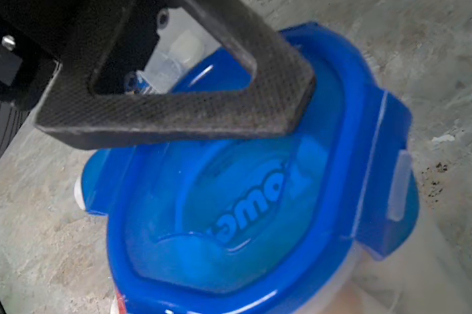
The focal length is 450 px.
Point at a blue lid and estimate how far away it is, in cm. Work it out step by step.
Location: (240, 222)
Edge pixels: (119, 290), (403, 105)
Apparent size = sqrt((403 - 119)^2 + (290 - 105)^2) = 339 px
Physical size ≈ 8.4 cm
Depth = focal length * physical size / apparent size = 450 * 8.4 / 339 = 11.2 cm
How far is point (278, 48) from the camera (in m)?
0.111
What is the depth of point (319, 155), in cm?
10.4
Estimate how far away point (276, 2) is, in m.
0.402
